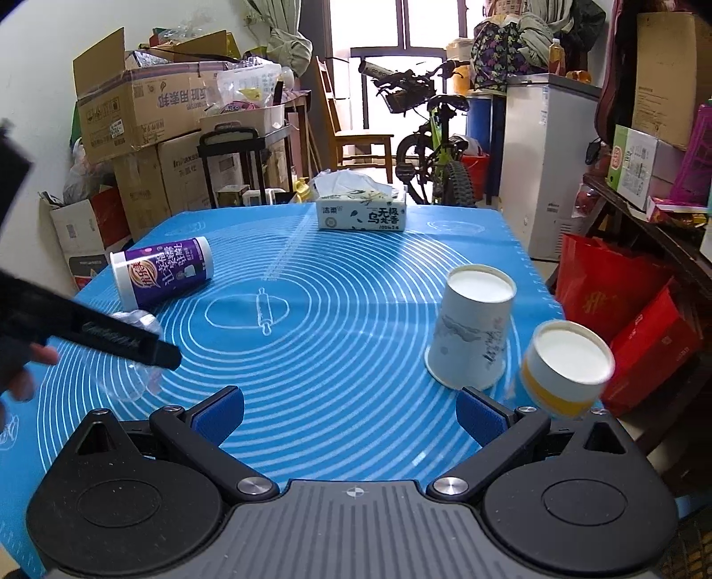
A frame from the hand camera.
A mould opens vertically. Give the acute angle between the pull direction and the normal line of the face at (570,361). 2°.
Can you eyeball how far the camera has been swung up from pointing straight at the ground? 57°.
